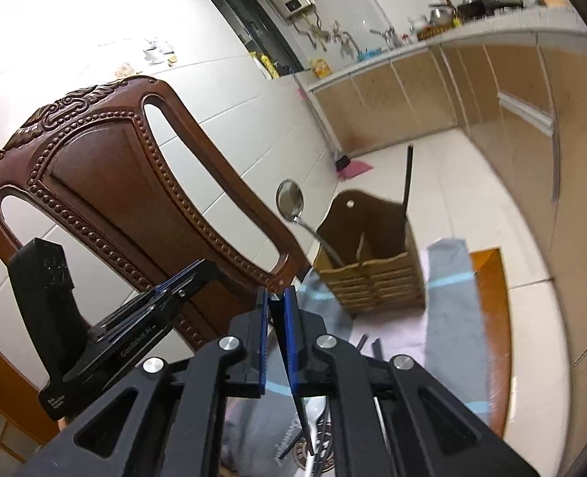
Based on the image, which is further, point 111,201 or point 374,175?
point 374,175

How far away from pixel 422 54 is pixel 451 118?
0.595m

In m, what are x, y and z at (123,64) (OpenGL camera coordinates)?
(-0.639, 0.666, -0.609)

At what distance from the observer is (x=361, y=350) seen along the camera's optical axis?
0.356 m

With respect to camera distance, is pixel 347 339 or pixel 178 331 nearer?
pixel 178 331

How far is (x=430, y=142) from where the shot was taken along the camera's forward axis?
1.712 m

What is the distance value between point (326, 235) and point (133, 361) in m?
0.324

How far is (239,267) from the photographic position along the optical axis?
16.44 inches

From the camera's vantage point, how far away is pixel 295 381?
71mm

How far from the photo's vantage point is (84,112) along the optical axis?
265 mm

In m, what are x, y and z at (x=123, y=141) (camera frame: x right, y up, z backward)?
(-0.278, 0.160, -0.317)

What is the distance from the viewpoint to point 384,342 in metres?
0.344

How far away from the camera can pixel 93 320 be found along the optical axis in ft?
1.715

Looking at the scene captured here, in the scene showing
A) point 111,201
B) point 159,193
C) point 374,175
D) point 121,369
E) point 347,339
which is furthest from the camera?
point 374,175

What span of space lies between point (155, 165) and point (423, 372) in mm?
424

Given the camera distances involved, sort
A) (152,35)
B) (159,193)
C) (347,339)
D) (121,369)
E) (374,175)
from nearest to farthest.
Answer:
(121,369), (159,193), (347,339), (152,35), (374,175)

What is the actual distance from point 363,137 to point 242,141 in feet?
4.562

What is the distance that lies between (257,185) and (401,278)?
37.05 inches

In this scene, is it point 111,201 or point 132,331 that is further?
point 111,201

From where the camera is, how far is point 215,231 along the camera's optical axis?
40.1 centimetres

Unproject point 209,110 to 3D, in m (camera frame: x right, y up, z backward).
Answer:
(-0.371, 0.573, -0.964)

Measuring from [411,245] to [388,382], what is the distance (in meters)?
0.262

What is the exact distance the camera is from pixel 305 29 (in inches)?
73.81
